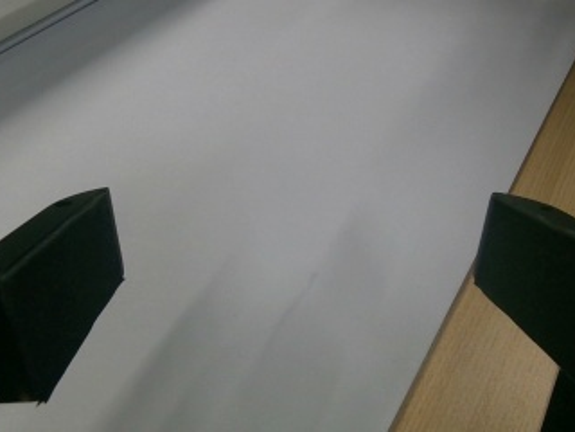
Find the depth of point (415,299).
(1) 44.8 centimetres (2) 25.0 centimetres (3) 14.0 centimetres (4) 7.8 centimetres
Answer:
(3)
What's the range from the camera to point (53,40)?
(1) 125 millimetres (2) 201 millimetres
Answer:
(2)
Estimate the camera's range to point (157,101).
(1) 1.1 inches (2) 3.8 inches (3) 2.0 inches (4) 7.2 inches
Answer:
(4)
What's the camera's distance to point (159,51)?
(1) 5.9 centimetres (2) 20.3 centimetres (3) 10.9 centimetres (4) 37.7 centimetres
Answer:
(2)
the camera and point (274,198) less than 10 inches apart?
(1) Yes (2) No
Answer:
(1)
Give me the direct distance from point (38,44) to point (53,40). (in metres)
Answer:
0.007 metres
